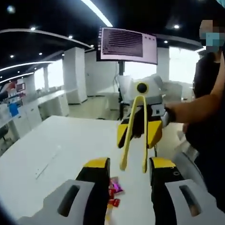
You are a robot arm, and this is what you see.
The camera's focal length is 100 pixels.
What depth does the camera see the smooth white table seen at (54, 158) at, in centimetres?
Roughly 49.8 centimetres

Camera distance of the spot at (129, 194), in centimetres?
Roughly 29.3 centimetres

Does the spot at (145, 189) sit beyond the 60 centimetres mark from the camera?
Nope

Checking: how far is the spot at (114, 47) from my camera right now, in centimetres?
Roughly 73.0 centimetres

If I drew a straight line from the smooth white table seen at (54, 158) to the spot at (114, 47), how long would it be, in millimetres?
Roughly 929 millimetres

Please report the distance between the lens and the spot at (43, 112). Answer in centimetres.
Roughly 261.8 centimetres

